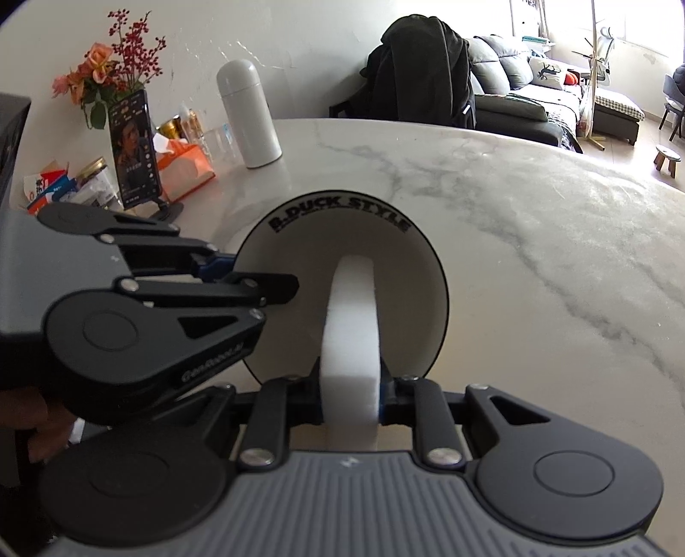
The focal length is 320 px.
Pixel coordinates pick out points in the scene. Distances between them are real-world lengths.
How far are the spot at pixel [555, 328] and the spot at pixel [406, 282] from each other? 13.1 centimeters.
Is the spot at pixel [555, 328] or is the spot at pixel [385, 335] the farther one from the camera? The spot at pixel [555, 328].
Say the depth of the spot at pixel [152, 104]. 62.0 centimeters.
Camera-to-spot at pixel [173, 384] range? 8.2 centimeters.
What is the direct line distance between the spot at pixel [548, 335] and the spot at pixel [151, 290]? 23.0 centimeters.
